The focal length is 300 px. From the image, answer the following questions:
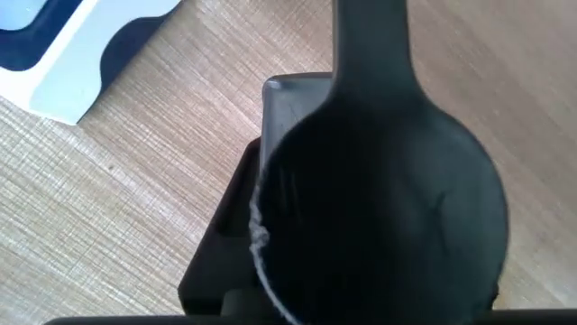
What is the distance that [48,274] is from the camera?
173 mm

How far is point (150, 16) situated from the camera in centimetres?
15.8

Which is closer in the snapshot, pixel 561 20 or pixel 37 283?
pixel 37 283

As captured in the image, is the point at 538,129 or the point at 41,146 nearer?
the point at 41,146

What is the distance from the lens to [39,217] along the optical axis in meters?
0.17

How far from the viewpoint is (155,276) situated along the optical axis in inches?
7.20

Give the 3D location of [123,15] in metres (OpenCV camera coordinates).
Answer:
(-0.078, -0.069, 0.140)

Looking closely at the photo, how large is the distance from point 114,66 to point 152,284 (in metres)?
0.13

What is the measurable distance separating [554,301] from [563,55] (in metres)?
0.20

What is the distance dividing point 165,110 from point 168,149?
2.4 cm

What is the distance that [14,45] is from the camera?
115 mm

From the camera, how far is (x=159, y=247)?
7.19 inches

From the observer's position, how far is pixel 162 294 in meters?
0.18

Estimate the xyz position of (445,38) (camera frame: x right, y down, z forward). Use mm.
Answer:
(115, -89, 214)

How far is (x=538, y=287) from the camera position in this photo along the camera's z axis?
234 millimetres

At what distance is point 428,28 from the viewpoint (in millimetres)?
212

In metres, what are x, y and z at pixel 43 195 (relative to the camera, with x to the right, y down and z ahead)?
(-0.143, 0.020, 0.171)

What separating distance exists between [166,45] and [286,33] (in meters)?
0.08

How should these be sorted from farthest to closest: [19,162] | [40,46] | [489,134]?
1. [489,134]
2. [19,162]
3. [40,46]

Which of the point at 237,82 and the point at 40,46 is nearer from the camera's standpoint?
the point at 40,46

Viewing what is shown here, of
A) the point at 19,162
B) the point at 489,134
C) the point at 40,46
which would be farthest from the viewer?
the point at 489,134

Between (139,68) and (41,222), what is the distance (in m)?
0.11

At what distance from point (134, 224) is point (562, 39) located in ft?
1.13
